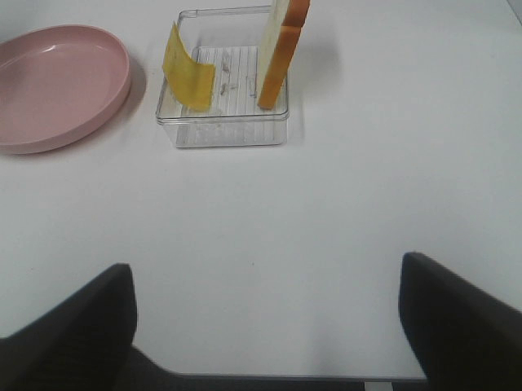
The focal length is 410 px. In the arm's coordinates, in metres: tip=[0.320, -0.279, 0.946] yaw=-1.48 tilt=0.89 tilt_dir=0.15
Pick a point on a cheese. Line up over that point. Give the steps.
Cheese: at (189, 77)
Going straight down, the gripper lands at: (274, 366)
Error right in the image ≈ -0.096 m
Error up in the image ≈ 0.316 m
Image right, in the arm's axes = (cos(yaw), sin(yaw)) = (cos(-1.48), sin(-1.48)) = (0.091, -0.996)
Image up, in the arm's axes = (-sin(yaw), cos(yaw)) = (0.996, 0.091)
Move = error right × image right + error up × image up = -0.096 × (0.091, -0.996) + 0.316 × (0.996, 0.091) = (0.306, 0.124) m
Target = tip + move = (0.320, -0.279) + (0.306, 0.124) = (0.626, -0.155) m
Length of the move = √(0.306² + 0.124²) = 0.330 m
Already lined up (within 0.02 m)? 0.330 ≥ 0.02, so no
